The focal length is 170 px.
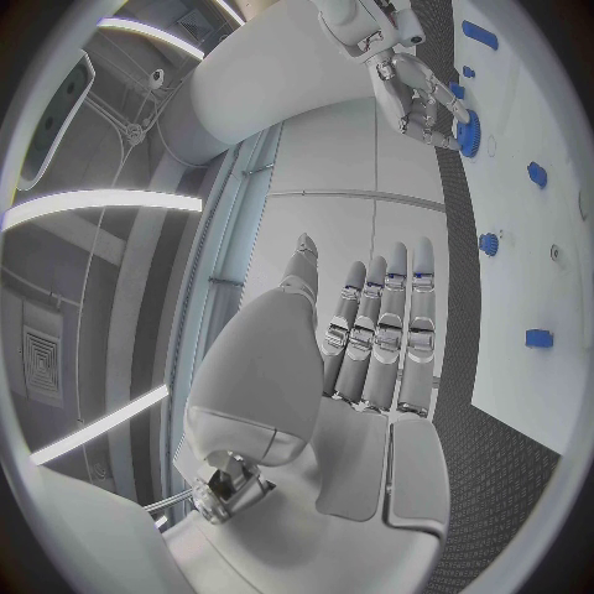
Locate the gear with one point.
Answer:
[468,130]

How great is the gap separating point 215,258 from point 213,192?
0.603m

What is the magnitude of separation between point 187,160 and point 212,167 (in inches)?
12.47

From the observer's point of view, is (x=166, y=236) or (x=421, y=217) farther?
(x=166, y=236)

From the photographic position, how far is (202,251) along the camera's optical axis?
1607mm

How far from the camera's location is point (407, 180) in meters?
0.800

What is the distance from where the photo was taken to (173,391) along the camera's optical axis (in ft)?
4.849

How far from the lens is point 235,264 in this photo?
1710mm

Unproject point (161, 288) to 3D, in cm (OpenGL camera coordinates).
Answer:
(-157.7, 9.1, -153.2)

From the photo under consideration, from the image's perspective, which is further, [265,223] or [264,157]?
[264,157]

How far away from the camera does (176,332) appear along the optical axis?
1.483 meters

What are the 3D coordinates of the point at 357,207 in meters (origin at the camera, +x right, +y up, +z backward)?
(0.339, 0.435, -0.904)

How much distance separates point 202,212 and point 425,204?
1.909m

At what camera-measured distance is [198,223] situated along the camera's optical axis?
147.9cm

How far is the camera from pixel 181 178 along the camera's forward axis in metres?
1.616

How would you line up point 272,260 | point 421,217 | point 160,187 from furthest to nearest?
point 160,187, point 272,260, point 421,217

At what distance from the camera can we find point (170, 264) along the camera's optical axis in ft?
5.148

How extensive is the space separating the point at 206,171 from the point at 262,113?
1056 millimetres
